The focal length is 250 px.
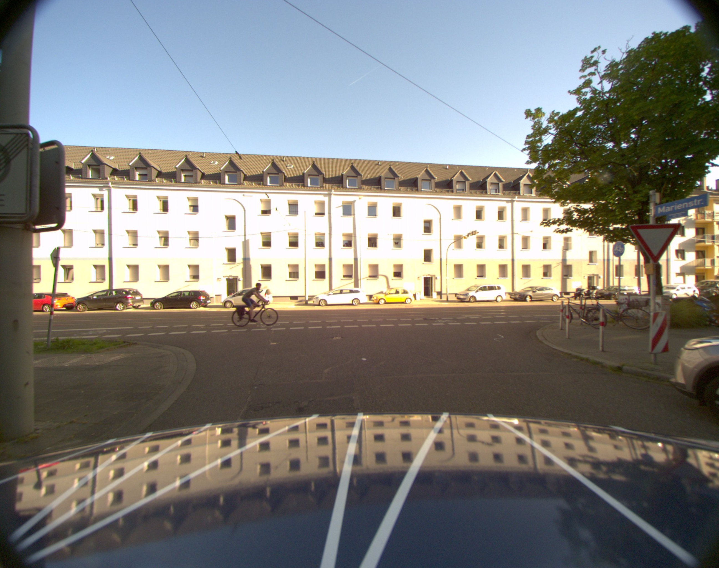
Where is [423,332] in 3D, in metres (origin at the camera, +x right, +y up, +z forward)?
(2.21, -1.61, 8.90)

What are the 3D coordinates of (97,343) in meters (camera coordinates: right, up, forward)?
(-7.55, -1.62, 7.23)

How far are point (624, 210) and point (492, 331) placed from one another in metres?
6.28

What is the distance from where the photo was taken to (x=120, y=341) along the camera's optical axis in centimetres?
838

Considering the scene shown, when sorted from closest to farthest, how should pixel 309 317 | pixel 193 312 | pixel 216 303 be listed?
pixel 309 317 < pixel 193 312 < pixel 216 303

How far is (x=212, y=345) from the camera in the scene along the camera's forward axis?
7565 mm

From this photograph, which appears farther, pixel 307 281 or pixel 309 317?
pixel 307 281

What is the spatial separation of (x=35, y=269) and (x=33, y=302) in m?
6.34

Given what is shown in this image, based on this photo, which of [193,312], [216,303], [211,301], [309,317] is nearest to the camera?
[309,317]

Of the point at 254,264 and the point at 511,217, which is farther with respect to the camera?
the point at 511,217

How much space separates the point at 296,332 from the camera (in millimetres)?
9308

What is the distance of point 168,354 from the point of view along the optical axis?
681cm

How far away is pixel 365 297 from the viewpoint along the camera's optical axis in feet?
69.1

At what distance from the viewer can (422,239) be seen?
25.7 m

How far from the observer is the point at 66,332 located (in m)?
9.96

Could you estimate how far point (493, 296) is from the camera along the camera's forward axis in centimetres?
2285

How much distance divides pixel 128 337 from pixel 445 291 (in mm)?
24024

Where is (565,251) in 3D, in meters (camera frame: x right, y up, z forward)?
(22.39, 3.81, 27.67)

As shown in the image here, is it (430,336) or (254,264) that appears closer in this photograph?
(430,336)

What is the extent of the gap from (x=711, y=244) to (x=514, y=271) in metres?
25.1

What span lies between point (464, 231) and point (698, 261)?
29.2 meters

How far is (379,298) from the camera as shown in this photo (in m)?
21.6

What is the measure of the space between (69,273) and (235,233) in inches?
583
